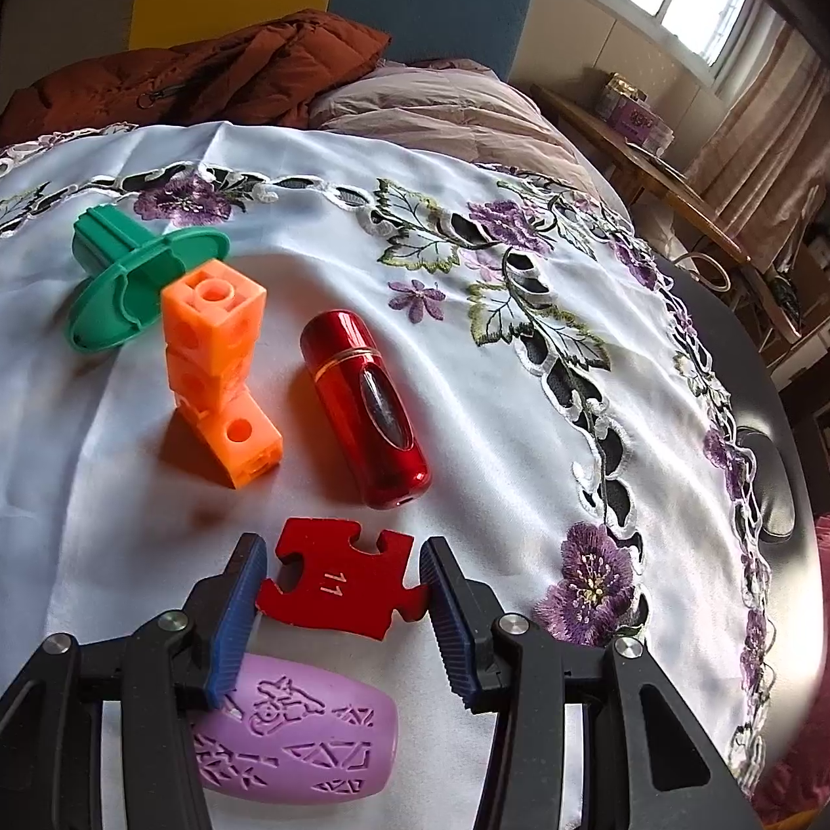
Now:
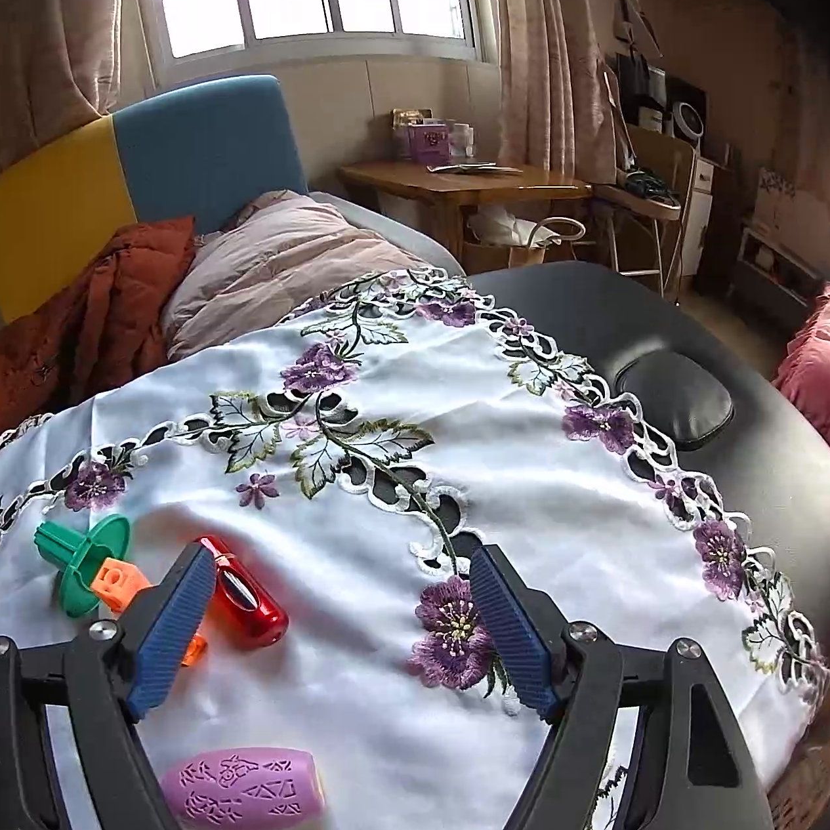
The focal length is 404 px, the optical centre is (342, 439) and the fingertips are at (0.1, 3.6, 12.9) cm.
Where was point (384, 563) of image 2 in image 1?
[544, 471]
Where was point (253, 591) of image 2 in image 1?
[402, 423]
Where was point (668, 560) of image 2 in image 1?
[730, 624]
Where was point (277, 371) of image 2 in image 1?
[464, 199]
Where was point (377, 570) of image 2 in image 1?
[535, 475]
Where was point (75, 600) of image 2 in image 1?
[96, 324]
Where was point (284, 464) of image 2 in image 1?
[457, 290]
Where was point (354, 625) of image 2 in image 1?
[497, 531]
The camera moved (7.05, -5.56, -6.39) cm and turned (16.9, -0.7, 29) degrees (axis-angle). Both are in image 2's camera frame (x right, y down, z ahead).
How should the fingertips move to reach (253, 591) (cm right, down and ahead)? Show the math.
Same point in image 1: (402, 423)
Lens distortion: small
Corrected for the turn = (402, 423) rotated by (-16.9, 0.7, -29) degrees = (423, 510)
Parallax in x = 423 - 253 = 170 px
Pixels from centre = 423 - 342 = 81 px
Depth = (focal length · move right - pixels from centre · move ahead) / parallax = (404 · 7.05 - 81 · (-6.39)) / 170 = (2848.2 - (-517.59)) / 170 = 3365.79 / 170 = 19.8 cm
Right of the camera ≈ -4.7 cm
Down from the camera ≈ 8.0 cm
Offset = (right, down, depth) - fingertips = (-4.7, 8.0, 19.8) - (0.1, 3.6, 12.9) = (-4.8, 4.4, 6.9) cm
Would closing now pinch that exact spot? no
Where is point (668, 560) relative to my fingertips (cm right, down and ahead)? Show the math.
Same point in image 1: (730, 624)
Lens distortion: too large to triangulate
Depth ≈ 17.6 cm
Right of the camera ≈ 19.7 cm
Down from the camera ≈ 7.3 cm
Offset = (right, down, depth) - fingertips = (19.7, 7.3, 17.6) - (0.1, 3.6, 12.9) = (19.6, 3.7, 4.7) cm
Would closing now pinch that exact spot? no
